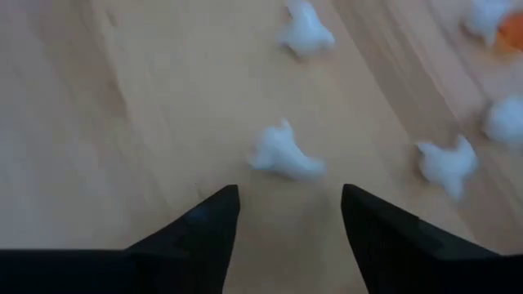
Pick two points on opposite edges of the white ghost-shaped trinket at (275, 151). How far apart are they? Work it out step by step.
Physical size ≈ 2.6 cm
Endpoints: (261, 134), (300, 179)
Size in the image = √((300 − 261)² + (179 − 134)²) = 60 px
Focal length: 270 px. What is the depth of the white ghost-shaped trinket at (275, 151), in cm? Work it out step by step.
Distance from the camera = focal length × physical size ÷ size in the image = 270 × 2.6 ÷ 60 = 11.7 cm
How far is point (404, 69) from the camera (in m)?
0.131
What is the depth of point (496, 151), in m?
0.128
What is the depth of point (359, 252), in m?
0.089
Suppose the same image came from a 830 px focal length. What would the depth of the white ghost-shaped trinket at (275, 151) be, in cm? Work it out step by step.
Distance from the camera = focal length × physical size ÷ size in the image = 830 × 2.6 ÷ 60 = 36.0 cm
